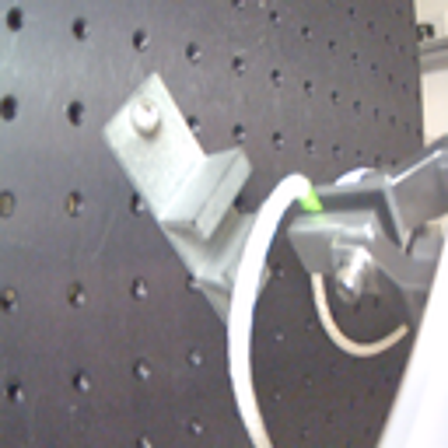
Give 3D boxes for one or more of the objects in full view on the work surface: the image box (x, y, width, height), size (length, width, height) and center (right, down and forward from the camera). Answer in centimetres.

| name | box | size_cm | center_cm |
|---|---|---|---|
| silver metal bracket | [105, 74, 147, 248] | [7.5, 3.0, 2.8] | [-0.8, -0.7, 13.6] |

